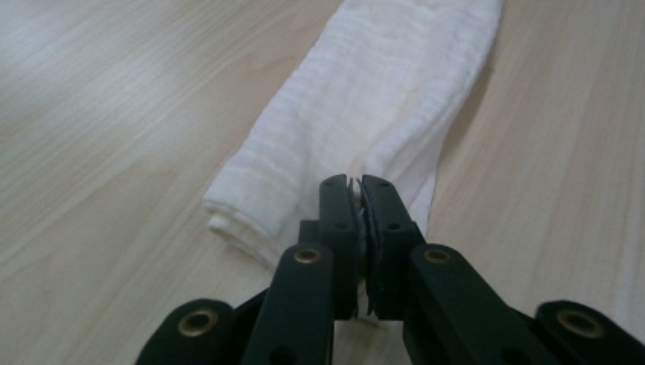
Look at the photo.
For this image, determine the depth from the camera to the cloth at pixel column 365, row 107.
I'd say 14.0 cm.

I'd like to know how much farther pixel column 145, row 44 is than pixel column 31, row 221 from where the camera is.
By about 5.3 cm.

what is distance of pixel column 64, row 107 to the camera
Pixel column 64, row 107 sits about 16.0 cm away.

